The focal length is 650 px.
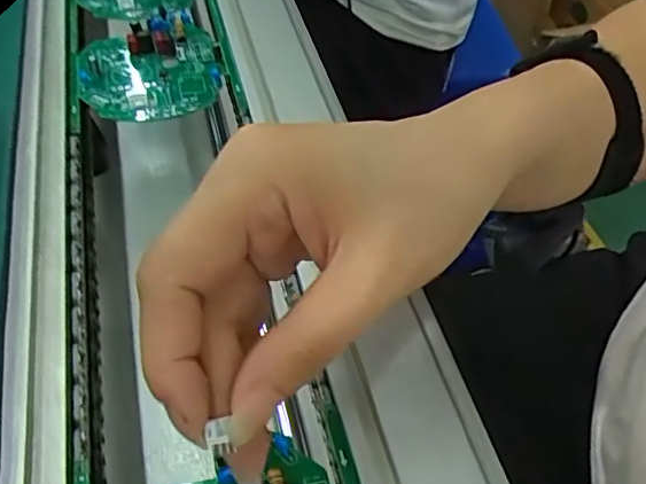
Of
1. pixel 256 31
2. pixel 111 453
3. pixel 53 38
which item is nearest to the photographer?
pixel 111 453

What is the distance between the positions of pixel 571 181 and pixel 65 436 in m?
0.234

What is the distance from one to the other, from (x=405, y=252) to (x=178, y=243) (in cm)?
6.5

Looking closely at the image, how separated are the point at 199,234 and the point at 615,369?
0.307 meters

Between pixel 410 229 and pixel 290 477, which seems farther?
pixel 290 477

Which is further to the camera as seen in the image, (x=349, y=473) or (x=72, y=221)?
(x=72, y=221)

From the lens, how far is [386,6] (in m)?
0.689

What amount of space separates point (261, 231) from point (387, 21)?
572 millimetres

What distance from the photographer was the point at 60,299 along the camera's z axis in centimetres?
26.9

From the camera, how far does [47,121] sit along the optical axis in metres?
0.334

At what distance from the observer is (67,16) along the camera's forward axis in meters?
0.402

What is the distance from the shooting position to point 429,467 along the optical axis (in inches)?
8.77

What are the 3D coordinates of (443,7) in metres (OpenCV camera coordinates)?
(0.131, -0.254, 0.704)

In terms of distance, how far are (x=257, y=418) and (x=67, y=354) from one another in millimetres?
114

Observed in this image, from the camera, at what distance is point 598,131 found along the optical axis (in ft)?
0.943

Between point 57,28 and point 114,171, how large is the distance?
106 mm

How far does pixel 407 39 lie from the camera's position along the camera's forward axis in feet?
2.338

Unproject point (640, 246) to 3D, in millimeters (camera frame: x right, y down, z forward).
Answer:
(221, 3, 453)

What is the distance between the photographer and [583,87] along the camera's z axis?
28.8 centimetres

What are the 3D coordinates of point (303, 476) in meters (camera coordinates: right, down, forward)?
(-0.007, 0.082, 0.226)

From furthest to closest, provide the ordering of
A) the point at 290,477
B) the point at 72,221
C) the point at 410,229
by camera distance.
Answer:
the point at 72,221, the point at 290,477, the point at 410,229

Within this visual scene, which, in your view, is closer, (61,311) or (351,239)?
(351,239)

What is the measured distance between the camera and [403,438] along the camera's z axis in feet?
0.752
